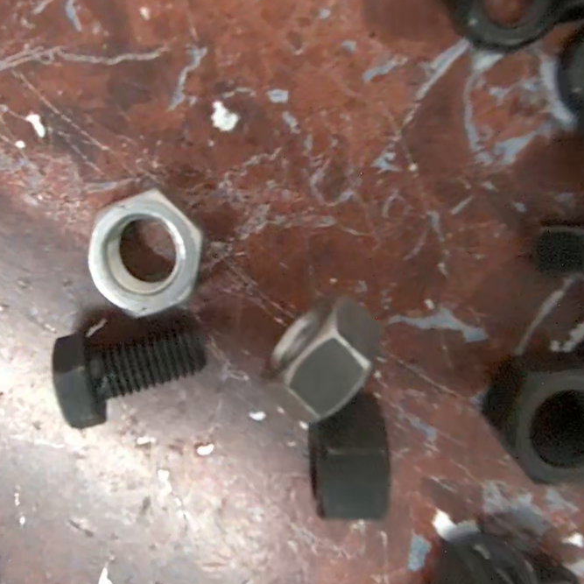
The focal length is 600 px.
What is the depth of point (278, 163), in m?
0.133
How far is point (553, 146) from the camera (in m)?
0.129
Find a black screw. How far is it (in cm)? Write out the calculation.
Pixel: (100, 373)
Endpoints: (54, 382), (201, 369)
Span in the image = √((201 - 54)² + (382 - 369)²) = 148 px
True span ≈ 3.1 cm
Distance = focal length · true span / span in the image = 600 · 3.1 / 148 = 12.6 cm
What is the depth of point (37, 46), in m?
0.132
